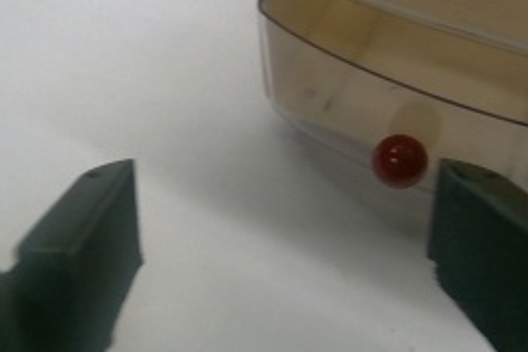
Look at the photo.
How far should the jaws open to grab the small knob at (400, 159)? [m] 0.017
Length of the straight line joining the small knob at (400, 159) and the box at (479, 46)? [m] 0.100
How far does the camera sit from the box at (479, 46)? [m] 0.213
